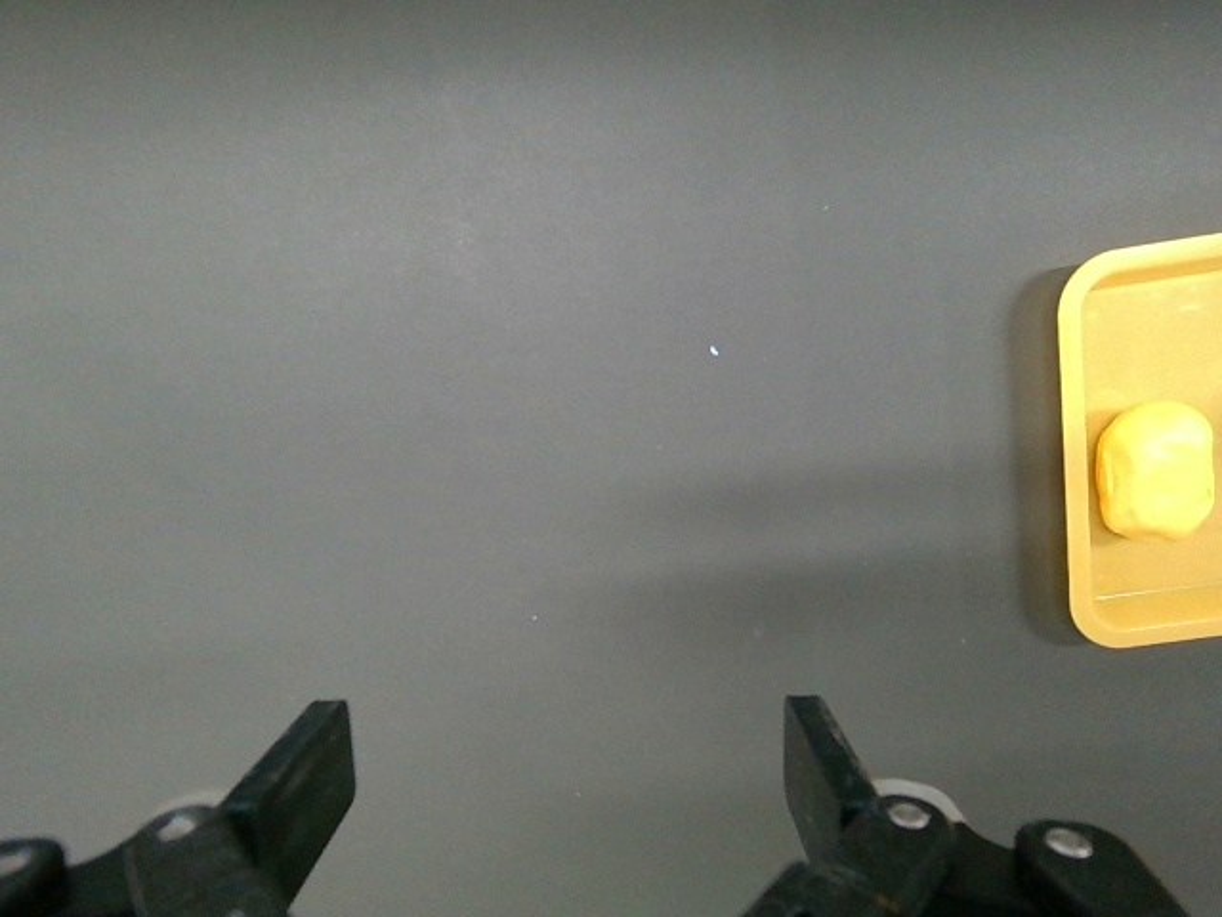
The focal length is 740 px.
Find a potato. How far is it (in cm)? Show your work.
Pixel: (1158, 472)
Edges: (1155, 402), (1155, 537)
Apparent span = 537 − 402 = 135 px
True span ≈ 8.5 cm
Distance from the camera = focal length × true span ÷ apparent span = 740 × 8.5 ÷ 135 = 46.6 cm
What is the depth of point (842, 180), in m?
0.471
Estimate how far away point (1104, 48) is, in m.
0.453
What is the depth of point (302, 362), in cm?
50.0
